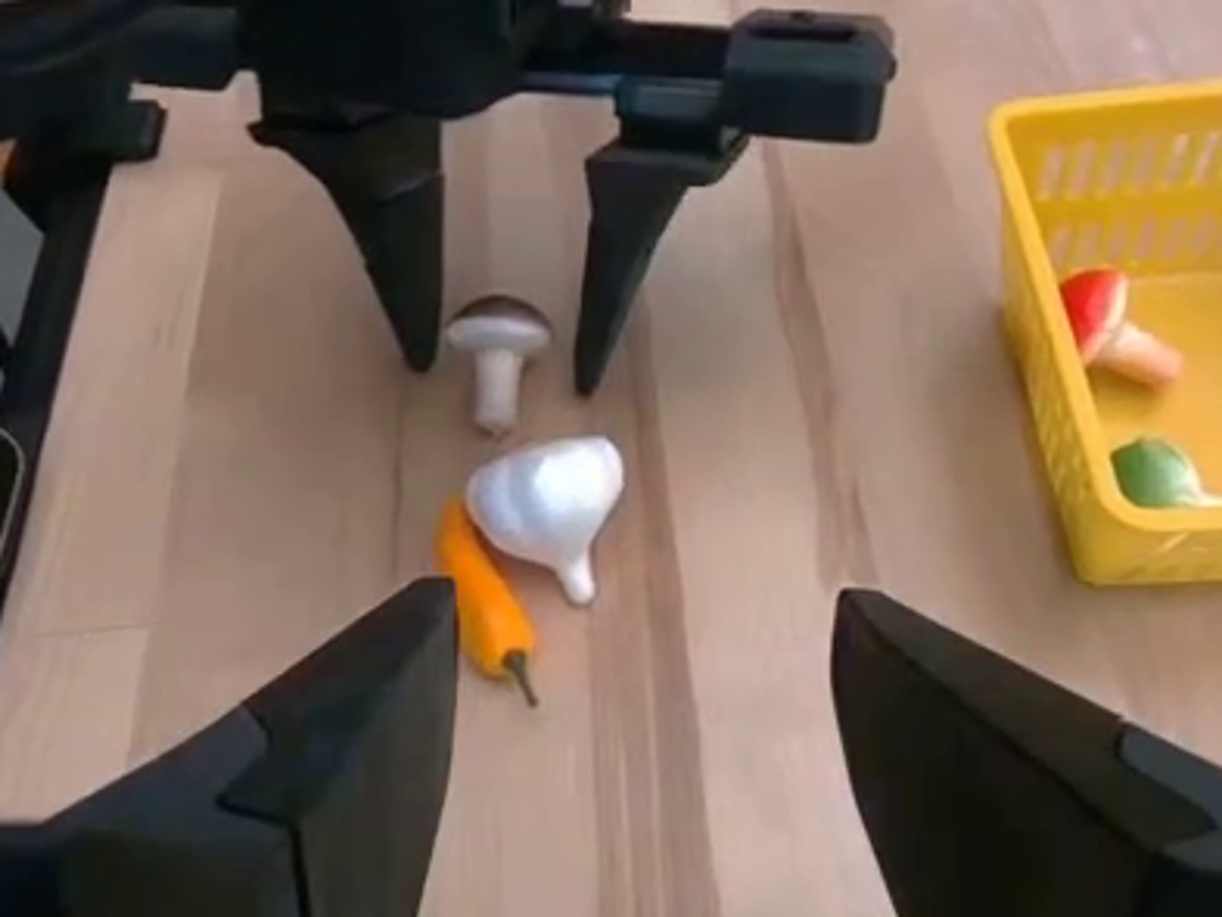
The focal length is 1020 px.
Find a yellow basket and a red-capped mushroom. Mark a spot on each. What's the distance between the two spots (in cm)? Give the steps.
Yellow basket: at (1161, 178), depth ≈ 24.8 cm
Red-capped mushroom: at (1111, 346), depth ≈ 24.5 cm
Difference in the image plane ≈ 4.4 cm
Depth difference = 24.8 - 24.5 = 0.3 cm
Straight-line distance = √(difference in the image plane² + depth difference²) = √(4.4² + 0.3²) = 4.4 cm
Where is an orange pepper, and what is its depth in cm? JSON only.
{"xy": [499, 635], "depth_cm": 23.7}
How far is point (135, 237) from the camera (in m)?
0.342
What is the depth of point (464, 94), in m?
0.187
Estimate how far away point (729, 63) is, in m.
0.209
